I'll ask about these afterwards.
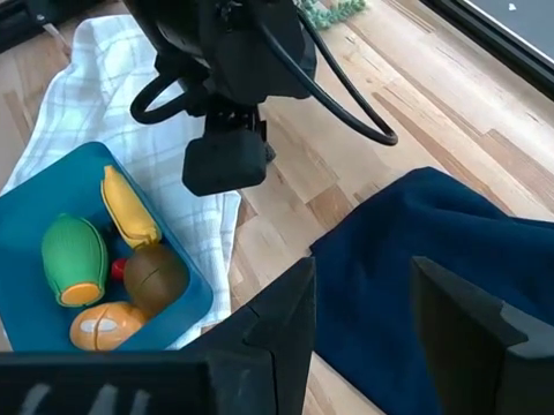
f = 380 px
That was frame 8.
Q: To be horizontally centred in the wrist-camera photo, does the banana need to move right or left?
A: right
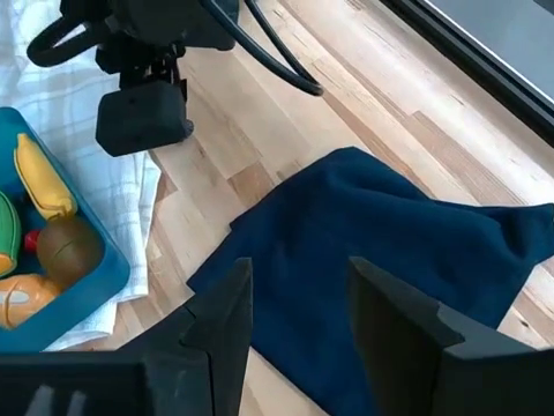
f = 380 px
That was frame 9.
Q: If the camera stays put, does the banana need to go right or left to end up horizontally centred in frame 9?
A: right
